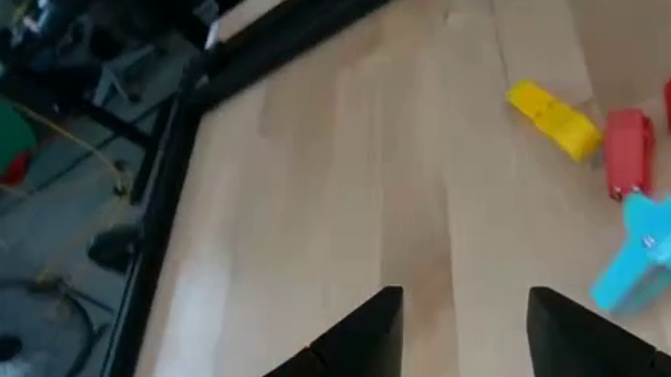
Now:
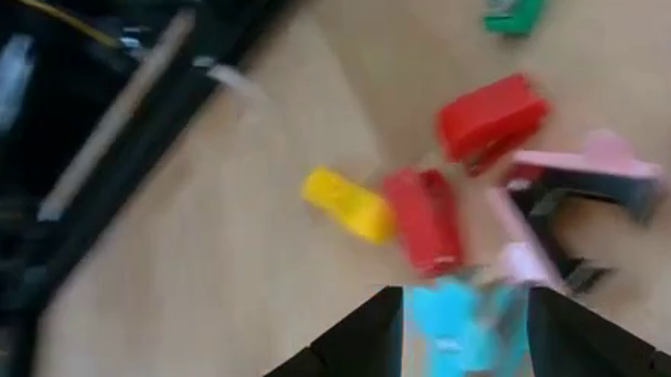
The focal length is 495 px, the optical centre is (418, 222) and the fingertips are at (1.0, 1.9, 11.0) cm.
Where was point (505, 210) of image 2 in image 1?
out of view
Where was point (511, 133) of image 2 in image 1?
out of view
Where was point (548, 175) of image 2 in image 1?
out of view
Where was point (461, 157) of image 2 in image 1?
out of view
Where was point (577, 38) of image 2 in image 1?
out of view
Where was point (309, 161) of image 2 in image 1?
[515, 72]
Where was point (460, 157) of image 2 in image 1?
out of view
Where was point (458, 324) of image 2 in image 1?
[669, 231]
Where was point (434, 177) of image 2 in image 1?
[646, 123]
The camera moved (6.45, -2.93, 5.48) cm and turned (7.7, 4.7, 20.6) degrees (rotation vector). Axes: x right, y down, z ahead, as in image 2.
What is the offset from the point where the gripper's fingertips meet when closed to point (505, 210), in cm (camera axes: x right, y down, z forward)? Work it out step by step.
In image 1: out of view, so can't triangulate
Depth ≈ 16.0 cm
Right of the camera = (x - centre x) * depth / focal length = (505 - 418) * 16.0 / 495 = 2.8 cm
Down from the camera = (y - centre y) * depth / focal length = (210 - 222) * 16.0 / 495 = -0.4 cm
Offset = (right, down, depth) - fingertips = (2.8, -0.4, 16.0) - (1.0, 1.9, 11.0) = (1.8, -2.3, 5.0) cm
Would closing now pinch that exact spot? no
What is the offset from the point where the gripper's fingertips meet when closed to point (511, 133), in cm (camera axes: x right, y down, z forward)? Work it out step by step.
In image 1: out of view, so can't triangulate
Depth ≈ 17.4 cm
Right of the camera = (x - centre x) * depth / focal length = (511 - 418) * 17.4 / 495 = 3.3 cm
Down from the camera = (y - centre y) * depth / focal length = (133 - 222) * 17.4 / 495 = -3.1 cm
Offset = (right, down, depth) - fingertips = (3.3, -3.1, 17.4) - (1.0, 1.9, 11.0) = (2.3, -5.0, 6.4) cm
Would closing now pinch that exact spot? no
